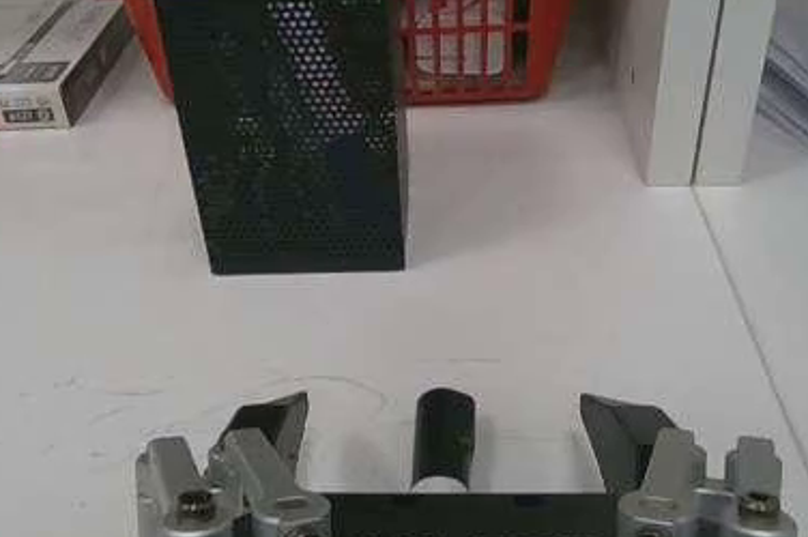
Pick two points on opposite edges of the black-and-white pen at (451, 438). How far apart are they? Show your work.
Actual span ~ 1.5 cm
Edges: (416, 437), (474, 440)
Span in the image = sqrt((474 - 416)**2 + (440 - 437)**2) = 58 px
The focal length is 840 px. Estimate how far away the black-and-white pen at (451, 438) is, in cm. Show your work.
Depth = focal length * actual span / span in the image = 840 * 1.5 / 58 = 21.7 cm
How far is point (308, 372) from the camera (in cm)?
25.6
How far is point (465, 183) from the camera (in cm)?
34.2
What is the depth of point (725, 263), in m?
0.29
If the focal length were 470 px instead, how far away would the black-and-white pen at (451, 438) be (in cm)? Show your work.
Depth = focal length * actual span / span in the image = 470 * 1.5 / 58 = 12.2 cm
